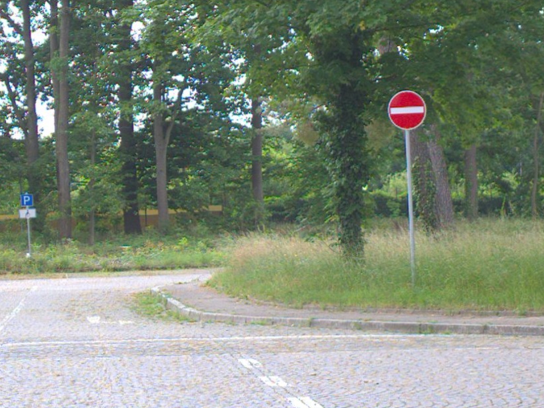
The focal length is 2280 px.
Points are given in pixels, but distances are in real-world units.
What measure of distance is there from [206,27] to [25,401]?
22229mm

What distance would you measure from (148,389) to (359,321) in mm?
13407

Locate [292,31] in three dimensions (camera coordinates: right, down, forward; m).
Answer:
(0.33, -2.85, 38.17)

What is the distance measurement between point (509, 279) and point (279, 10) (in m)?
7.23

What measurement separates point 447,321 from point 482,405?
14.2m

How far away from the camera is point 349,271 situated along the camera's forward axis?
38179 millimetres

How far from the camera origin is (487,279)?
33967 millimetres

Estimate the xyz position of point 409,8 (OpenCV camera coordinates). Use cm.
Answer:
(217, -309, 3661)

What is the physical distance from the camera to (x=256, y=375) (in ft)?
73.7

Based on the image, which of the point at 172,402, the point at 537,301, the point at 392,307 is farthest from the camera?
the point at 392,307

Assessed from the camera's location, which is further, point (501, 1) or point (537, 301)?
point (501, 1)

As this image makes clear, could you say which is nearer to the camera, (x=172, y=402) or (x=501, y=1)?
(x=172, y=402)

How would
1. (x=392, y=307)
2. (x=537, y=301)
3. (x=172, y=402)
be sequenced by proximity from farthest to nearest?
(x=392, y=307) → (x=537, y=301) → (x=172, y=402)

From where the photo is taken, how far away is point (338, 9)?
37.3 metres

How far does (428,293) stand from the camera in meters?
34.7

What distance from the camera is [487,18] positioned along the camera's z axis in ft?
144

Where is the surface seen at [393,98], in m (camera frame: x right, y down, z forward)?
(2.16, -1.86, 40.77)

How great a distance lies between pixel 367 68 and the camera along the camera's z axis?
131 feet

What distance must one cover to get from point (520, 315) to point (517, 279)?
1104 millimetres

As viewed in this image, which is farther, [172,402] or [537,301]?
[537,301]

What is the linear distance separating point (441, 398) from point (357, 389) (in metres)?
1.22

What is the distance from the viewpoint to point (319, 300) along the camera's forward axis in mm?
37948

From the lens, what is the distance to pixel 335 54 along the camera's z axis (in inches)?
1588
